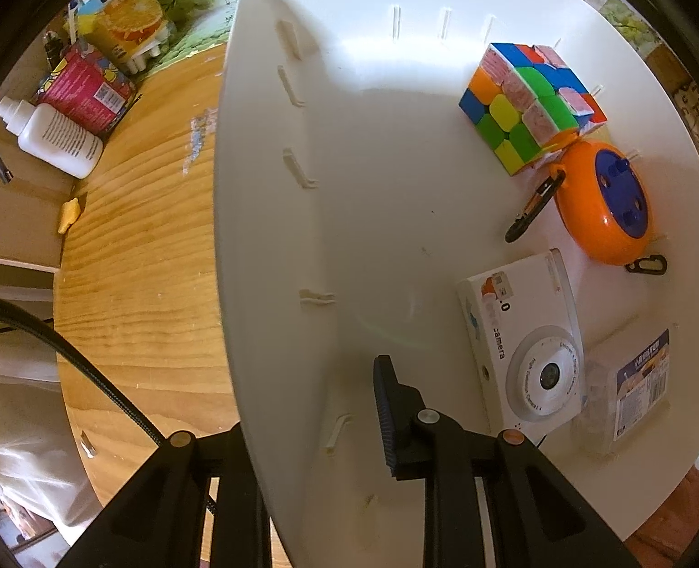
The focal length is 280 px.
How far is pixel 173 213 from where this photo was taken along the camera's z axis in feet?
0.861

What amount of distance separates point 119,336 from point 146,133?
0.272 meters

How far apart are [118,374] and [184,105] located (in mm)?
357

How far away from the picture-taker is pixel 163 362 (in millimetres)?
251

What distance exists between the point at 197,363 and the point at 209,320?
4.8cm

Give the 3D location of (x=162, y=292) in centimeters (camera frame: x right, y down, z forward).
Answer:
(-20.3, 0.7, 25.7)

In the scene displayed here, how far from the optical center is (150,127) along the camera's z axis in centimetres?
26.5

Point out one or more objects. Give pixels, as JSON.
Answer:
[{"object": "white bin", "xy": [277, 280]}, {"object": "clear small box", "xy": [632, 385]}, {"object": "white bottle", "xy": [53, 134]}, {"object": "colour cube", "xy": [527, 111]}]

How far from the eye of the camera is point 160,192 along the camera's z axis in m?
0.266

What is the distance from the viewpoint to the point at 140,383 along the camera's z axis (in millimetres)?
251

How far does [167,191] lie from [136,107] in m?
0.200

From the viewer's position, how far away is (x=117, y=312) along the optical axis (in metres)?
0.260

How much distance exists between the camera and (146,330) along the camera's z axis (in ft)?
0.840

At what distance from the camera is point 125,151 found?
0.871 ft

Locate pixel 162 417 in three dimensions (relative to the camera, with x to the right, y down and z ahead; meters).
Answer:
(-0.216, 0.152, 0.246)
